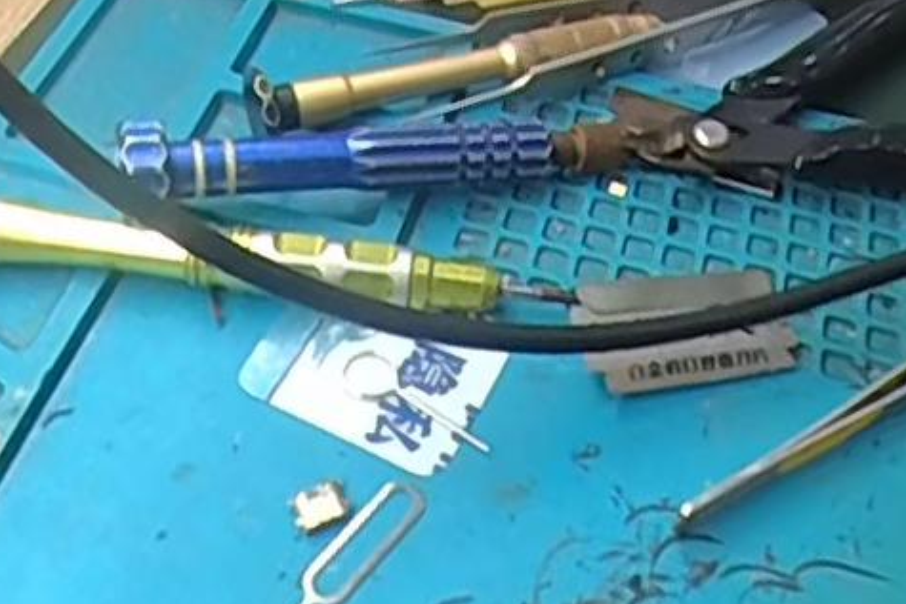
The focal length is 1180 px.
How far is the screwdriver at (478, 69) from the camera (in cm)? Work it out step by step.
Opposite edges: (251, 96), (658, 27)
Real span parallel to the image plane ~ 8.6 cm
Span in pixels = sqrt((658 - 251)**2 + (96 - 27)**2) = 413 px
Depth = focal length * real span / span in pixels = 1180 * 8.6 / 413 = 24.6 cm
